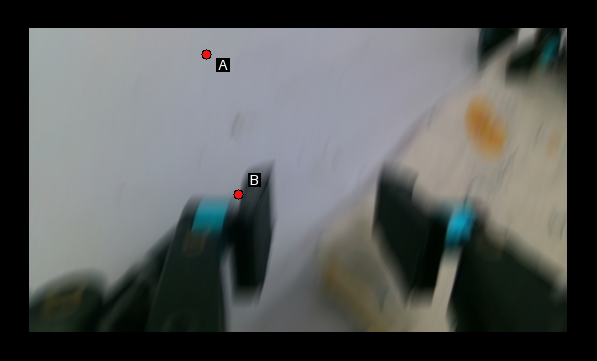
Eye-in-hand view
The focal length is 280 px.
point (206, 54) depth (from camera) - 18 centimetres.
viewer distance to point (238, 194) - 13 centimetres.
